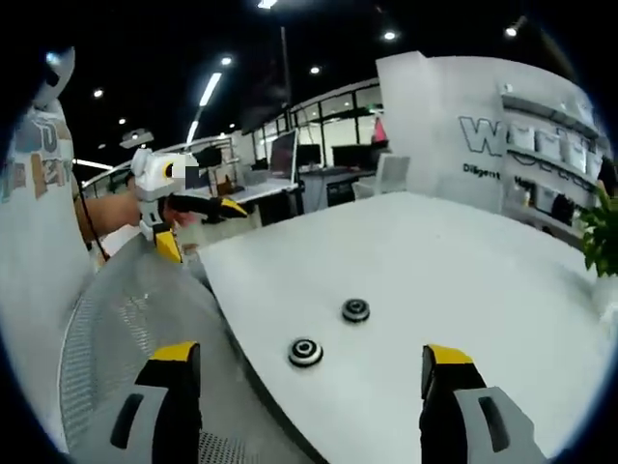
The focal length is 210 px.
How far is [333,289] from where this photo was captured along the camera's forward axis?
371mm

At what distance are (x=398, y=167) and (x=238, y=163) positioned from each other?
353.5 centimetres

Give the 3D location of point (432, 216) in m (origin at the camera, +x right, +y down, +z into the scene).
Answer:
(0.498, -0.125, 0.732)

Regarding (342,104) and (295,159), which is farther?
(342,104)

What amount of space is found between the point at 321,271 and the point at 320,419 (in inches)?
12.00

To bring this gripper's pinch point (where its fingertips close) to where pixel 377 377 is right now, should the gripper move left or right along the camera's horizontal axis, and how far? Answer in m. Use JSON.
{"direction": "right", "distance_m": 0.074}

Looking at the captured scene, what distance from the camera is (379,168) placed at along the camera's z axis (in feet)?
5.431

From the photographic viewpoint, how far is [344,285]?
378 mm

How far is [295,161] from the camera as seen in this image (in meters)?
0.769

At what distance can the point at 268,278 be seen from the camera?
0.420m

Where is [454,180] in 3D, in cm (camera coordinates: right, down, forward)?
(92.1, -42.5, 103.0)

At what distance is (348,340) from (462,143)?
8.235ft

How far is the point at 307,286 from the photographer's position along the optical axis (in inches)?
15.13

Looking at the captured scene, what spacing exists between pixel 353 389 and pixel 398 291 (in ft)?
0.677

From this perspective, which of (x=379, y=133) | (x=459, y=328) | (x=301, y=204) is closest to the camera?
(x=459, y=328)

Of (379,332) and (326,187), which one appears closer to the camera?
(379,332)

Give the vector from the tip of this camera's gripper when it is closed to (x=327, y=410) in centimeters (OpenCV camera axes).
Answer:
(1.4, 11.4, 4.1)

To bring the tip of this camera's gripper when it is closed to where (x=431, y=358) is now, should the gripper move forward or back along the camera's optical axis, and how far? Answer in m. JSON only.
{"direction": "back", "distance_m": 0.045}

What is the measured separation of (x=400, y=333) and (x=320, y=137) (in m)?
4.387

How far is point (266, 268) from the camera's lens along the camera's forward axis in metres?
0.463

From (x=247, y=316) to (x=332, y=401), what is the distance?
198 millimetres

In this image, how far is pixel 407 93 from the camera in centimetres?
175.2

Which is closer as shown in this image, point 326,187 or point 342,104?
point 326,187

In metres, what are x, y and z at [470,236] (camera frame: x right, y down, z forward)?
(0.530, -0.033, 0.528)

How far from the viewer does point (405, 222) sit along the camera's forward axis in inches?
26.62

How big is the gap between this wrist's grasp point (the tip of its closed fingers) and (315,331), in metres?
0.168

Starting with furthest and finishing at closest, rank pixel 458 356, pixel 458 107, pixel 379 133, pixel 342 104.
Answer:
pixel 342 104 → pixel 379 133 → pixel 458 107 → pixel 458 356
